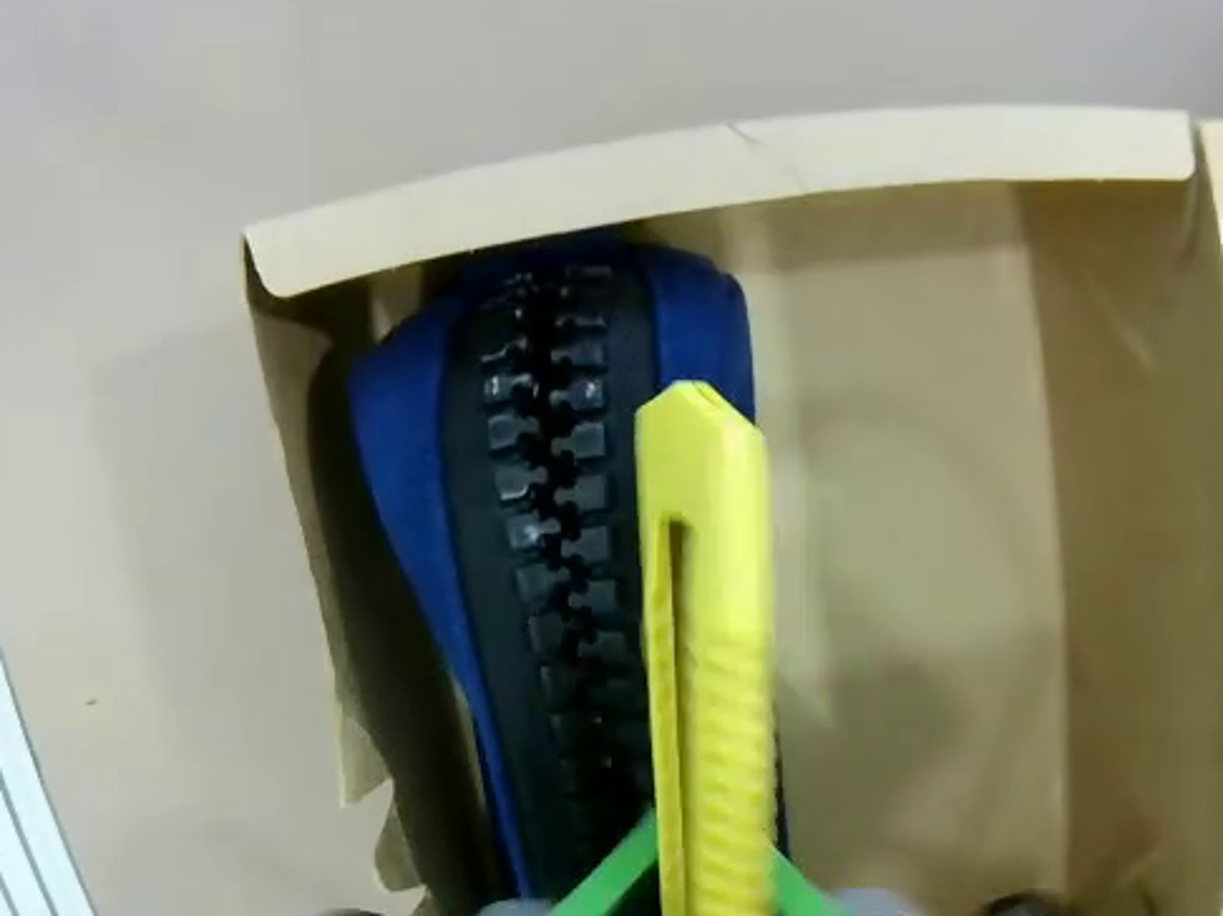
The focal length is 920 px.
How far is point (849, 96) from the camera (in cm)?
21.5
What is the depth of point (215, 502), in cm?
22.4
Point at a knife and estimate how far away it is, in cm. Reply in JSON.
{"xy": [708, 720], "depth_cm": 10.9}
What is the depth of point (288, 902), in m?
0.250
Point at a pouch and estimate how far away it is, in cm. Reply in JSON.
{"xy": [418, 466], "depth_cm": 14.9}
